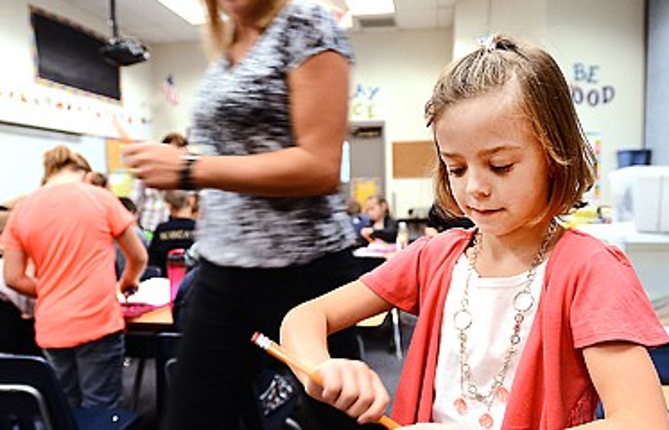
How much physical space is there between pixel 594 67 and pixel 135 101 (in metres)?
6.28

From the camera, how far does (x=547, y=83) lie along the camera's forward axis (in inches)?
24.9

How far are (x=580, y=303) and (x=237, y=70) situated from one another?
74 cm

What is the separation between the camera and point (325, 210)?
1.05 meters

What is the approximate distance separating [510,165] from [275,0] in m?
0.66

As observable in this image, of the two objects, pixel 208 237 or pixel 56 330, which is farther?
pixel 56 330

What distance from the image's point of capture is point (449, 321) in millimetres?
763

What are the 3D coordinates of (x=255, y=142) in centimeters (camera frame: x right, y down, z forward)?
(-16, -15, 102)

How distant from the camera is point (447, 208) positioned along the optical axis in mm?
799

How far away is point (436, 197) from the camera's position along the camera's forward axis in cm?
82

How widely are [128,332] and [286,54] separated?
1751 mm

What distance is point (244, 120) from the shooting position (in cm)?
101

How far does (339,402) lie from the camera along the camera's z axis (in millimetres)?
576

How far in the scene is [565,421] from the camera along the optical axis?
2.06 feet

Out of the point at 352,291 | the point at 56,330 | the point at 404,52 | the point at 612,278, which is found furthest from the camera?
the point at 404,52

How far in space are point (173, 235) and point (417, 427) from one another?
3273mm

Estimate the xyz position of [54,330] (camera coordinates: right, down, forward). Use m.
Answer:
(-1.10, 0.45, 2.00)

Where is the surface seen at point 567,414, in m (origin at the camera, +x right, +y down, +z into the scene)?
(0.28, 0.24, 0.63)

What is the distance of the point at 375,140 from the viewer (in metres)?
8.09

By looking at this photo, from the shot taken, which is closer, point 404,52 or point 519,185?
point 519,185

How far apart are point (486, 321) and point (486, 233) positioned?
5.2 inches

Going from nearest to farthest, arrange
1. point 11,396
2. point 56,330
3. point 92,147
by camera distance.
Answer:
point 11,396 < point 56,330 < point 92,147

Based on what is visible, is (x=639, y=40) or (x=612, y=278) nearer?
(x=612, y=278)
